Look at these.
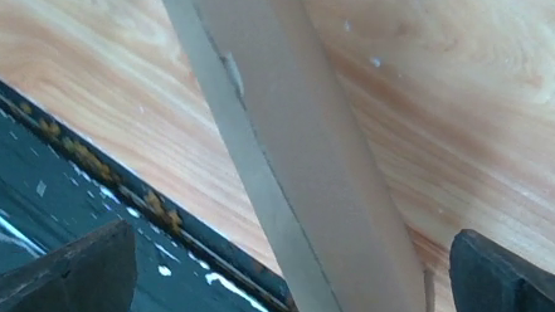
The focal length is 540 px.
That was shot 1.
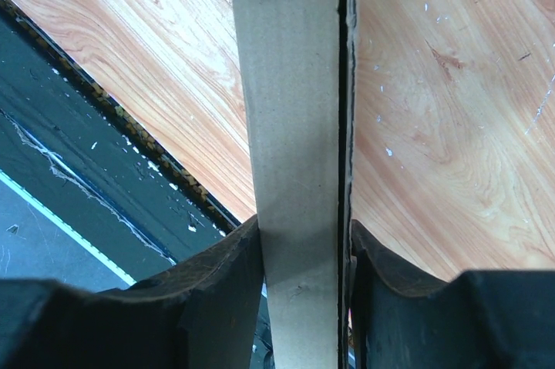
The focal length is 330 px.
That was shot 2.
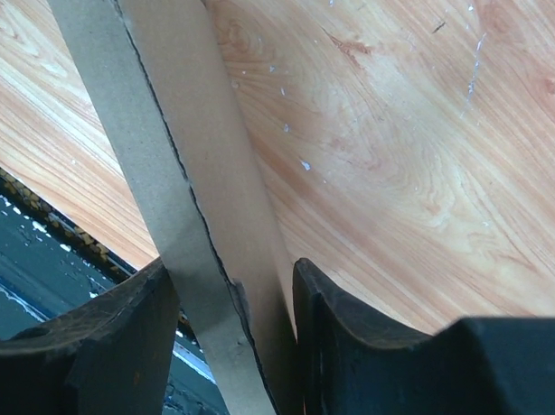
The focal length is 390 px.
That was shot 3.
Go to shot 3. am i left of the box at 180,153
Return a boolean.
False

